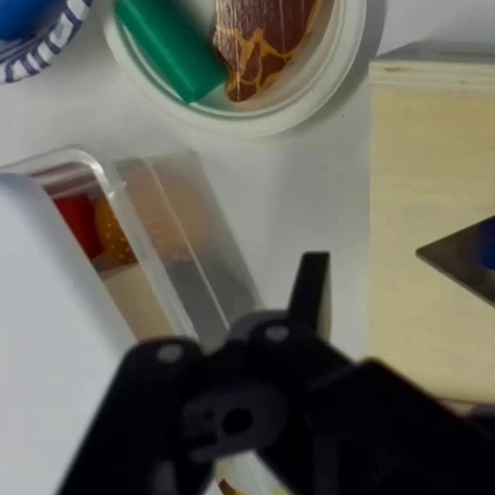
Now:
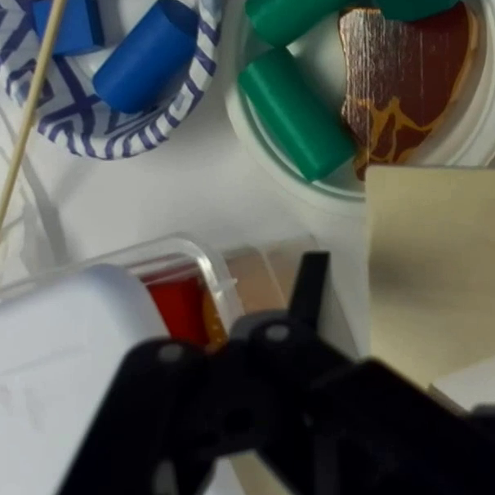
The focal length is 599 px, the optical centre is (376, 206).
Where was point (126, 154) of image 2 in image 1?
[9, 79]
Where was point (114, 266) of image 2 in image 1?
[16, 174]
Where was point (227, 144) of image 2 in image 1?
[107, 70]
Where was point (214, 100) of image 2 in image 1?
[93, 28]
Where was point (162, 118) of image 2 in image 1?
[43, 45]
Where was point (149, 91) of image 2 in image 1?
[26, 19]
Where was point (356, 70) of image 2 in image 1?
[224, 4]
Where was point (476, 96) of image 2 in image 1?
[327, 28]
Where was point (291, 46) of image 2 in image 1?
out of view
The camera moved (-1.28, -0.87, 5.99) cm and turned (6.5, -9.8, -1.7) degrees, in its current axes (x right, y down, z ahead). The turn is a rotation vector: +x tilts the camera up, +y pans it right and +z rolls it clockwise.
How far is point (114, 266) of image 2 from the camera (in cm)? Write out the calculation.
Match in image 1: (16, 174)
Lens distortion: small
With the camera's turn undone = (16, 174) rotated by (-6.5, 9.8, 1.7) degrees = (144, 234)
Parallax in y = 234 - 266 = -32 px
Pixels from centre = 234 - 206 = 28 px
Depth = (focal length * move down - pixels from centre * move ahead) / parallax = (599 * (-0.87) - 28 * 5.99) / (-32) = (-521.13 - 167.72) / (-32) = -688.85 / (-32) = 21.5 cm
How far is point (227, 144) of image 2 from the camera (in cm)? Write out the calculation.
Match in image 1: (107, 70)
Lens distortion: small
With the camera's turn undone = (107, 70) rotated by (-6.5, 9.8, 1.7) degrees = (229, 140)
Parallax in y = 140 - 144 = -4 px, too small to triangulate
Estimated depth: about 33.1 cm
